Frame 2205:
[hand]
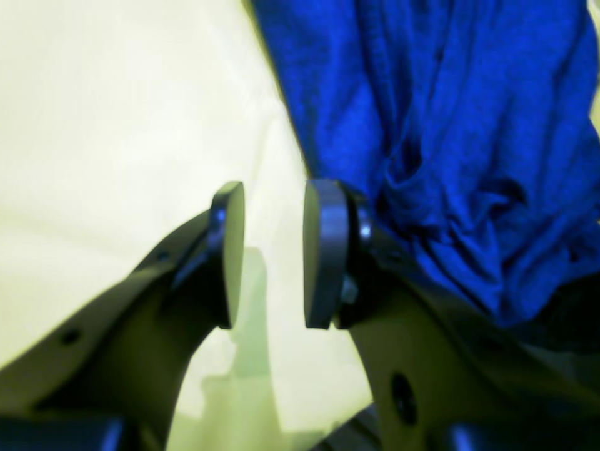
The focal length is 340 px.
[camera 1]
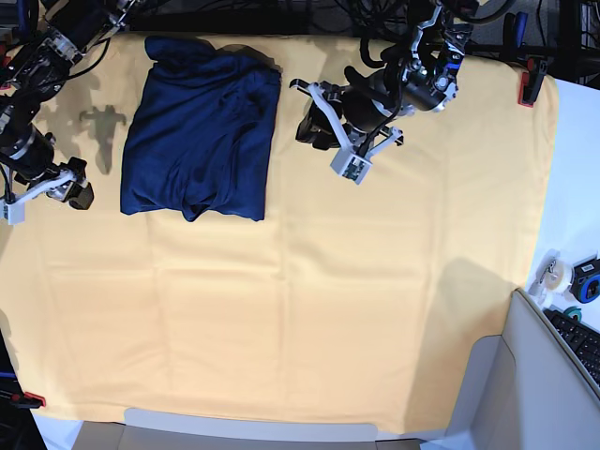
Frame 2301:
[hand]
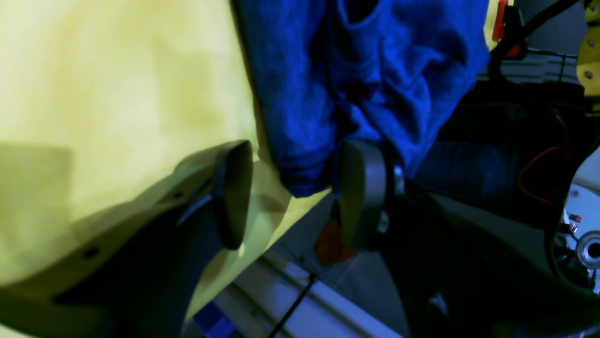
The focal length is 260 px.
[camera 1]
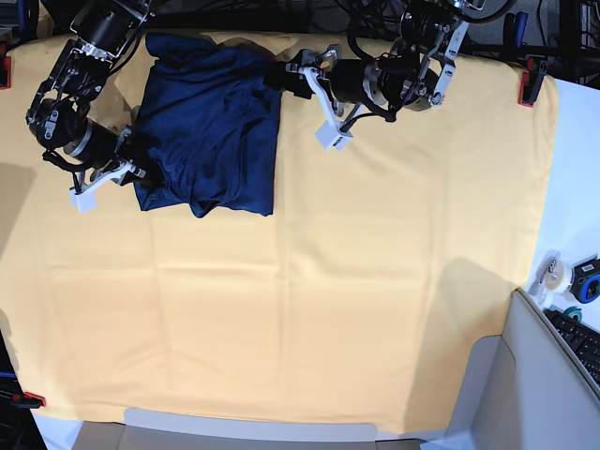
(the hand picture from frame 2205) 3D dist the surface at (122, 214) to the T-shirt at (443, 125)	18.8 cm
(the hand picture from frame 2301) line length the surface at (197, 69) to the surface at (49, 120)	4.6 cm
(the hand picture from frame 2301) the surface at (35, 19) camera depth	6.2 cm
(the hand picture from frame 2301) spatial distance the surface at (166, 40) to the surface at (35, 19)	3.1 cm
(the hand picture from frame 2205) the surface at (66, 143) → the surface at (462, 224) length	20.9 cm
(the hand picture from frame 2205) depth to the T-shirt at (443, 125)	20.8 cm
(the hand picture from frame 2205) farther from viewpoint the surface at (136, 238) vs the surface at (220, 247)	The surface at (136, 238)
